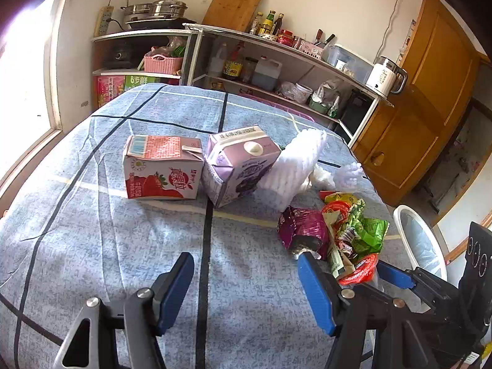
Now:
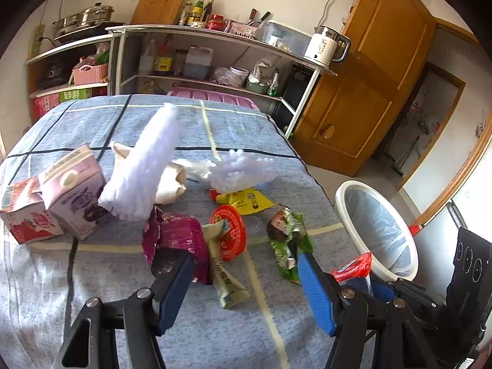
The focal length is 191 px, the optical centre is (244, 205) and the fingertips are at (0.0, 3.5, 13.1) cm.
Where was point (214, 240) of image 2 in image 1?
[332, 226]
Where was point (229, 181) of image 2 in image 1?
[349, 184]
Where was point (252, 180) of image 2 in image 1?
[358, 188]
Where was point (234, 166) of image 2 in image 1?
[354, 174]
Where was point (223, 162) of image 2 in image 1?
[347, 169]
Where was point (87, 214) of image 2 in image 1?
[241, 185]
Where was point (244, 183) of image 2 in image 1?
[355, 188]
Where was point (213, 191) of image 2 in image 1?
[323, 192]
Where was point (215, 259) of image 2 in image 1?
[334, 241]
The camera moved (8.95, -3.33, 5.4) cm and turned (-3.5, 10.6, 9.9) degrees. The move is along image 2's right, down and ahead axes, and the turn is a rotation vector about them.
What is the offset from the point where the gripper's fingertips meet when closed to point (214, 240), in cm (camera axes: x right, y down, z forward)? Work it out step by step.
Same point in image 1: (332, 226)
Lens distortion: too large to triangulate
Depth by eye ≈ 15.9 cm
Right of the camera = (x − centre x) × depth ÷ focal length = (214 − 244) × 15.9 ÷ 191 = -2.5 cm
Down from the camera = (y − centre y) × depth ÷ focal length = (240 − 205) × 15.9 ÷ 191 = 2.9 cm
Offset = (right, down, depth) − fingertips = (-2.5, 2.9, 15.9) − (0.0, 3.5, 13.1) = (-2.5, -0.6, 2.8) cm
Is that point where the fingertips would close? no
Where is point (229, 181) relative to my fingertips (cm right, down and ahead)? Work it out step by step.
Same point in image 1: (349, 184)
Lens distortion: too large to triangulate
Depth by eye ≈ 15.9 cm
Right of the camera = (x − centre x) × depth ÷ focal length = (229 − 244) × 15.9 ÷ 191 = -1.2 cm
Down from the camera = (y − centre y) × depth ÷ focal length = (181 − 205) × 15.9 ÷ 191 = -2.0 cm
Offset = (right, down, depth) − fingertips = (-1.2, -2.0, 15.9) − (0.0, 3.5, 13.1) = (-1.2, -5.5, 2.8) cm
Is that point where the fingertips would close? no
